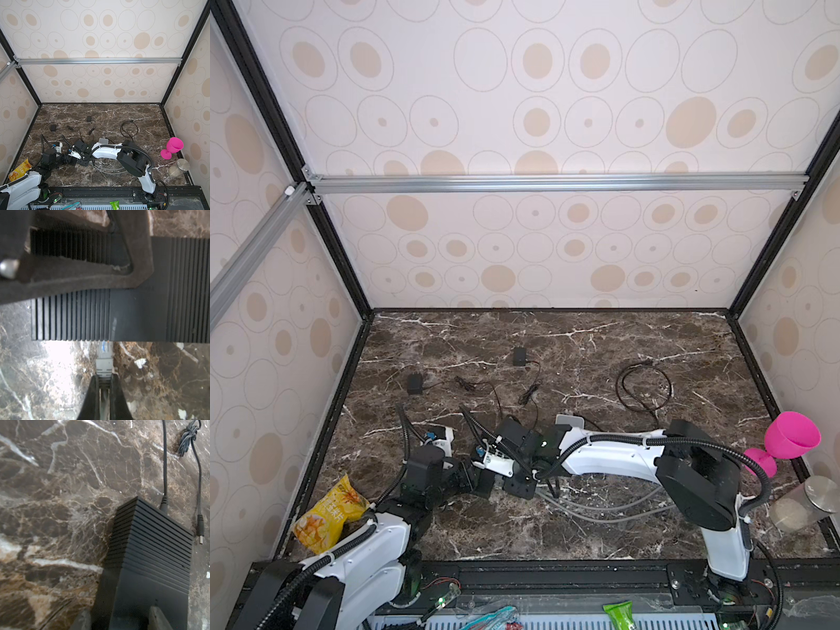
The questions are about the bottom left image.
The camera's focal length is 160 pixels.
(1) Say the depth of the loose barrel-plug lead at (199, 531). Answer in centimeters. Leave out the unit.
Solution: 18.1
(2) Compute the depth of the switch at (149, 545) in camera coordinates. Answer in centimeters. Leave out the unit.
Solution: 10.6
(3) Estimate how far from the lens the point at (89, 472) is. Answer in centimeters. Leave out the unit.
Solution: 13.1
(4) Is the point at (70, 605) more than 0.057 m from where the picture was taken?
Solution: Yes.
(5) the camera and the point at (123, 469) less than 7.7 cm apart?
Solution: No.
